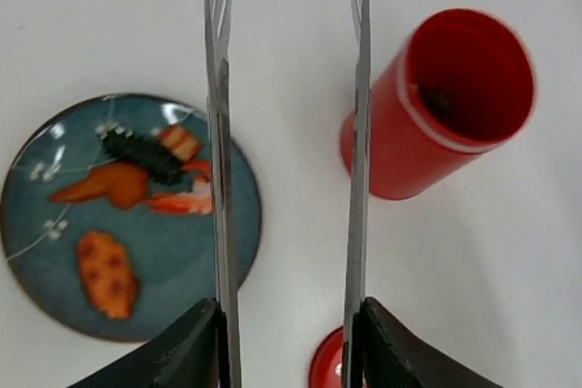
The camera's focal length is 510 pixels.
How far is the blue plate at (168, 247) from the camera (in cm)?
40.8
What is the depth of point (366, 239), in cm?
48.0
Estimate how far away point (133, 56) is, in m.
0.472
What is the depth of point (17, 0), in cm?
46.1
